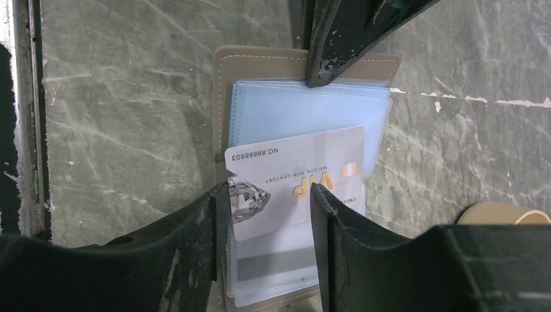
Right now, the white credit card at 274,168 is 1.2 cm from the gripper tips.
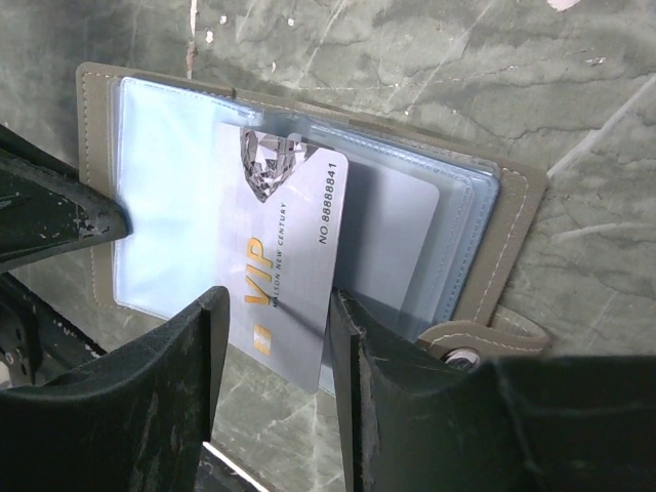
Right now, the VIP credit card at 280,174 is 4.2 cm from the gripper tips.
